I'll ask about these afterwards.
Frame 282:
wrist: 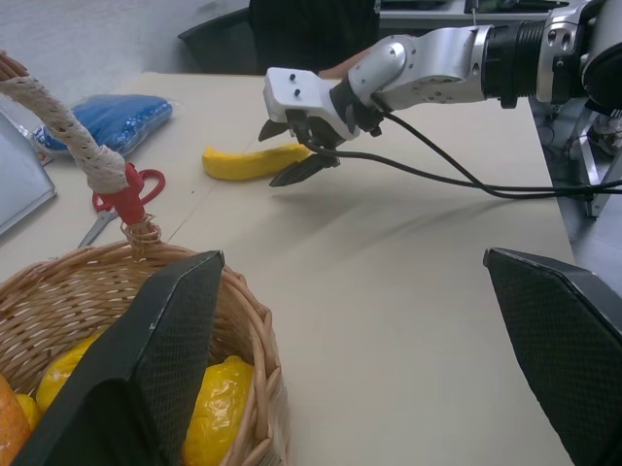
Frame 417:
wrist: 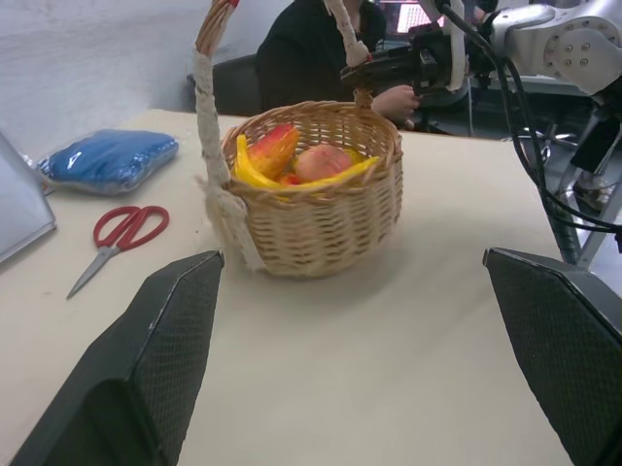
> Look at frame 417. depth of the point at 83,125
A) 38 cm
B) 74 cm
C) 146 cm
B)
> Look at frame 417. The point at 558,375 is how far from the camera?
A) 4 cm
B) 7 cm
B)
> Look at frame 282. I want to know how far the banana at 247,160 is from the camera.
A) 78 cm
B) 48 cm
B)
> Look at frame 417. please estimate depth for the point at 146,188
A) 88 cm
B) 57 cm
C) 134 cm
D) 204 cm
B)
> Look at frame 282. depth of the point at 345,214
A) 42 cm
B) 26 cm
A)
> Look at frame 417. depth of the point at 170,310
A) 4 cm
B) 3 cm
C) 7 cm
C)
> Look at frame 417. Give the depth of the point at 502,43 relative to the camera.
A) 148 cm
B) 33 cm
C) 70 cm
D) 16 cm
B)
